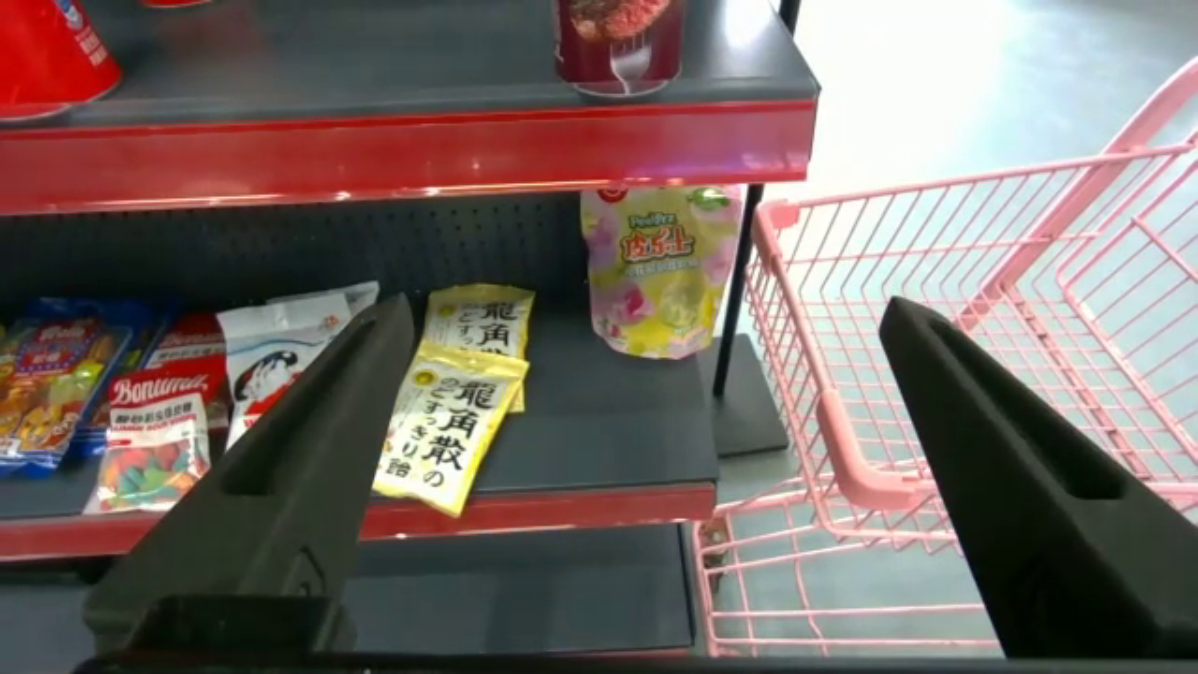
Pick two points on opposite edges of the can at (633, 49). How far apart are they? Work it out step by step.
True span: about 5.9 cm
Opposite edges: (556, 49), (680, 49)
Span in the image = 680 - 556 = 124 px
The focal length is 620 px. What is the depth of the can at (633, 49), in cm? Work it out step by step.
Distance from the camera = focal length * true span / span in the image = 620 * 5.9 / 124 = 29.5 cm
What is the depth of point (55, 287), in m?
0.77
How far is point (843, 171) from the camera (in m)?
2.07
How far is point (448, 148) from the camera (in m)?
0.31
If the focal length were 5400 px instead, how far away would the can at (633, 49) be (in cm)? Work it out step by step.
Distance from the camera = focal length * true span / span in the image = 5400 * 5.9 / 124 = 256.9 cm
